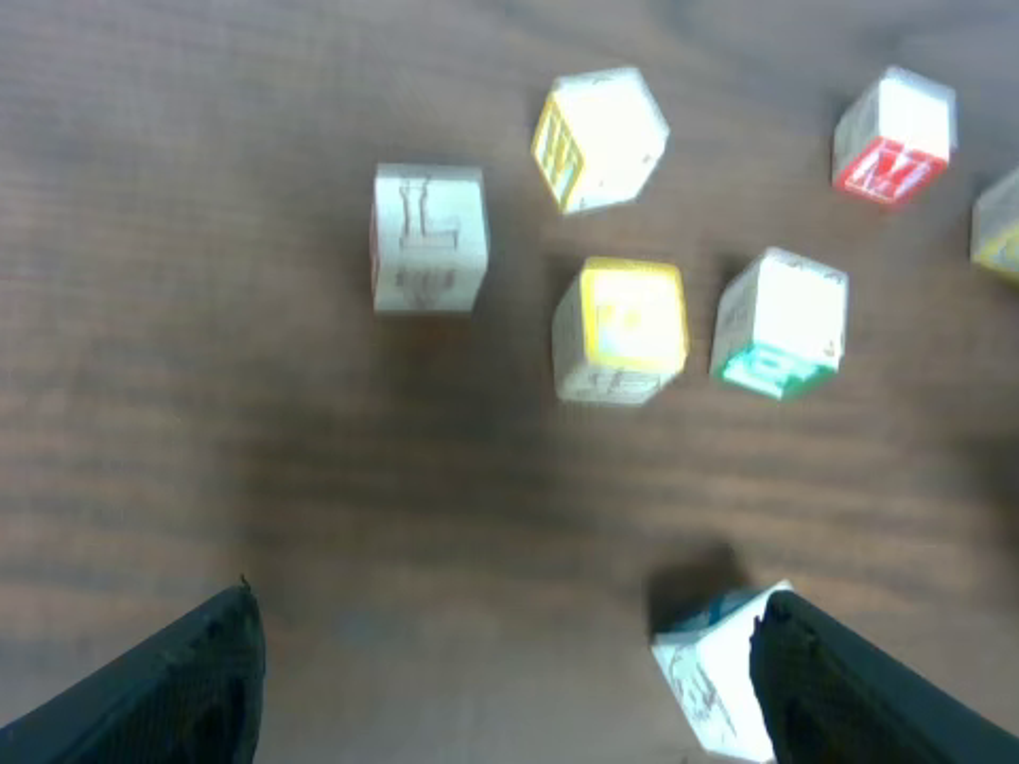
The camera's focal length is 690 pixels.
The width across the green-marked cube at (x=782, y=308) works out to 0.043 m.
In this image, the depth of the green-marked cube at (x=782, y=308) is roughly 0.216 m.
